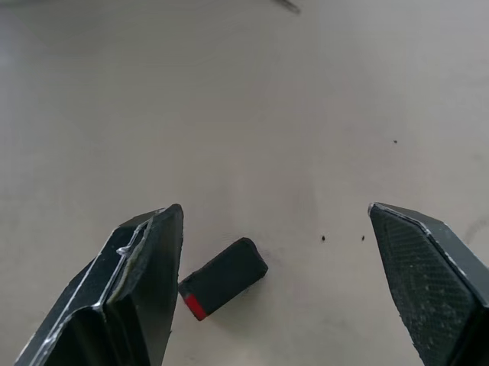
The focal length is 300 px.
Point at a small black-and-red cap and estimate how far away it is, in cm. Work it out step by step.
Location: (223, 276)
Edge pixels: (185, 304), (258, 252)
Size in pixels = √((258 - 185)² + (304 - 252)²) = 90 px
Actual size ≈ 3.3 cm
Depth = focal length × actual size / size in pixels = 300 × 3.3 / 90 = 11.0 cm
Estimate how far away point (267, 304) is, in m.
0.119
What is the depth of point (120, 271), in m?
0.062
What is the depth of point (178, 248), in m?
0.089
